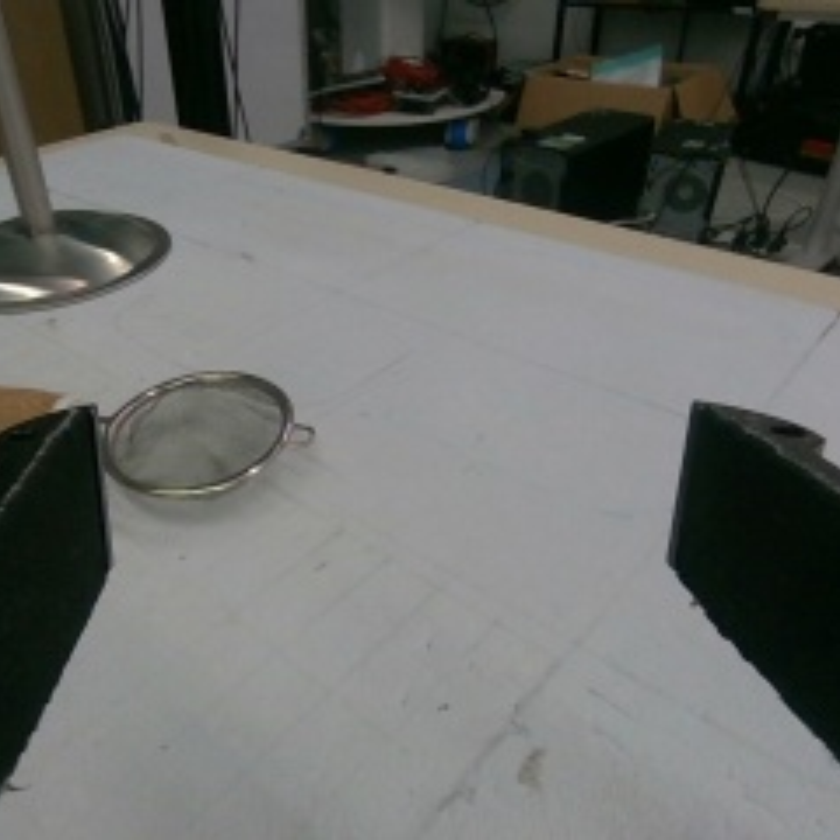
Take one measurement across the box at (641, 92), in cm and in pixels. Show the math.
Actual span ≈ 66.8 cm
Edge pixels: (523, 92), (726, 92)
Apparent span = 726 − 523 = 203 px
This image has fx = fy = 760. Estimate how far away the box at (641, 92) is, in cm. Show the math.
Distance = focal length × actual span ÷ apparent span = 760 × 66.8 ÷ 203 = 250.1 cm
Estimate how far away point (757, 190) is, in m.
2.422
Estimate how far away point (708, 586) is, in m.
0.093
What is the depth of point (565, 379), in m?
0.315
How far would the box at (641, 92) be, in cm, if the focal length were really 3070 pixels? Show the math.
Distance = focal length × actual span ÷ apparent span = 3070 × 66.8 ÷ 203 = 1010.2 cm
